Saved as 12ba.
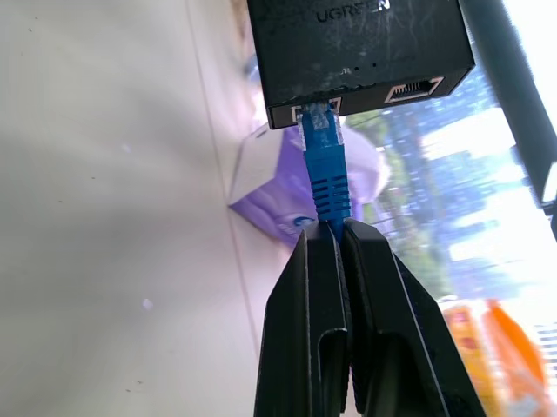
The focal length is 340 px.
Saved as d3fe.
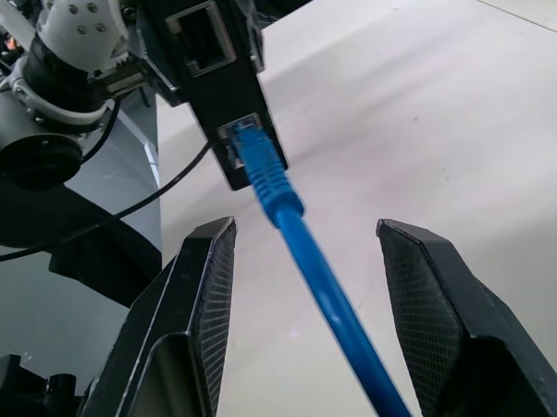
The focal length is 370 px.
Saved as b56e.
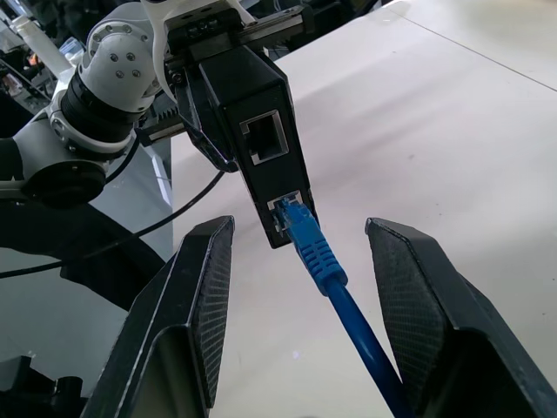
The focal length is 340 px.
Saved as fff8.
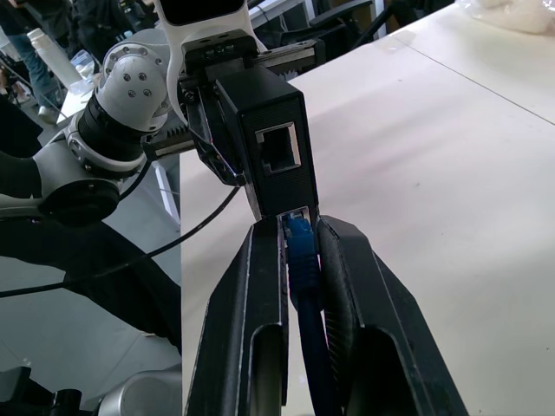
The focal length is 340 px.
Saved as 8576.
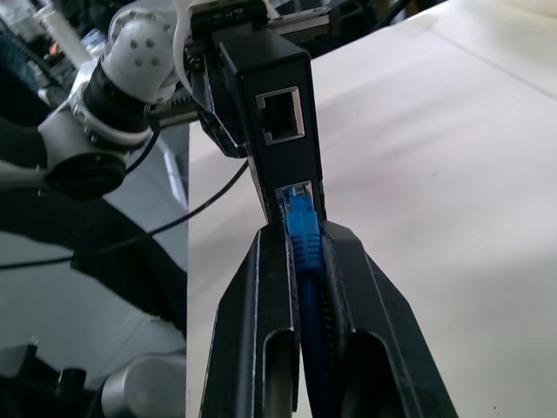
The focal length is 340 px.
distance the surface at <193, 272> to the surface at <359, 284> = 0.277 meters
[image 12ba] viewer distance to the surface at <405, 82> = 0.086 meters
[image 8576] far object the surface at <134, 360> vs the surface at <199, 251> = the surface at <134, 360>
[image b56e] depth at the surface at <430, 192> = 0.266 meters
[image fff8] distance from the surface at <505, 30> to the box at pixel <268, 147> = 0.463 meters
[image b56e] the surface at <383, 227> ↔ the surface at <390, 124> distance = 0.277 meters
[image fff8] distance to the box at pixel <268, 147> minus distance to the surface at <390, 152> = -0.238 meters
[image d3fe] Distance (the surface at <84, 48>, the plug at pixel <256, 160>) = 0.174 meters
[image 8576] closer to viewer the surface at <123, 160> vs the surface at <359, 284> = the surface at <359, 284>
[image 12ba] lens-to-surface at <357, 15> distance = 0.087 meters
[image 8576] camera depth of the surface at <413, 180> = 0.292 meters
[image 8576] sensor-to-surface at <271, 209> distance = 0.119 meters
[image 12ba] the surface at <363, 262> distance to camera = 0.071 meters
